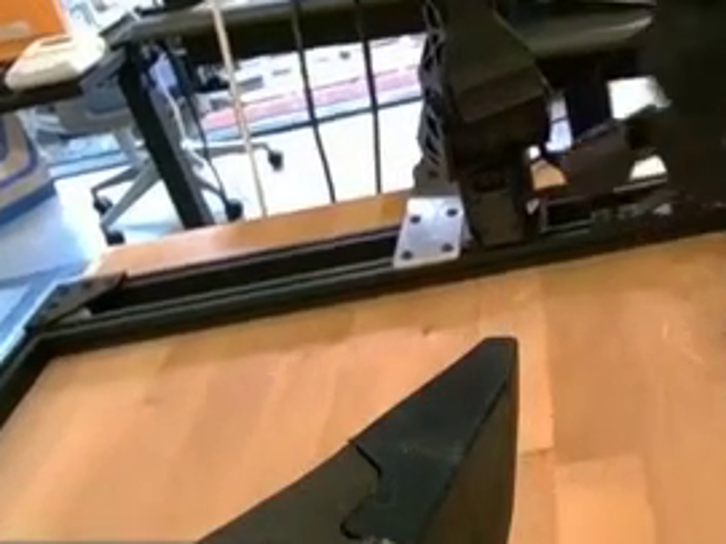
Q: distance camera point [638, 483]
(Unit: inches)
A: approx. 16.8 in
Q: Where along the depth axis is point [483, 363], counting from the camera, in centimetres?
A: approx. 9.7 cm
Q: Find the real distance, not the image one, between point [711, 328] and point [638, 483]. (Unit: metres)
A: approx. 0.130 m
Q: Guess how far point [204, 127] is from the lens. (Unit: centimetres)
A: approx. 271.3 cm
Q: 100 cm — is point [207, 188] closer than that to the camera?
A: nope
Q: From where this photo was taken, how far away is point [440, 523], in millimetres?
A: approx. 66 mm
